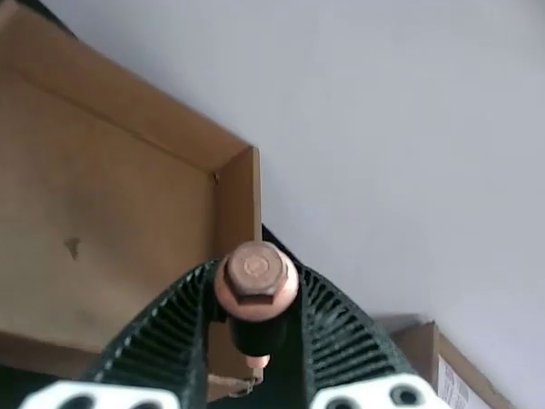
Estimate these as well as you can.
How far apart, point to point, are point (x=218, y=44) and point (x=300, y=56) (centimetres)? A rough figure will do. Roughly 6 cm in a straight line.
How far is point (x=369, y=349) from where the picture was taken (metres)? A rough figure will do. Close to 0.09 m.
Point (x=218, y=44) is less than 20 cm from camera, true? No.
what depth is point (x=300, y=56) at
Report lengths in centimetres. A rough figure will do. It's about 26 cm away.
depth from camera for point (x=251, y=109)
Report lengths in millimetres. Depth: 291 mm.
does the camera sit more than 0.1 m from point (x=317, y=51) Yes.
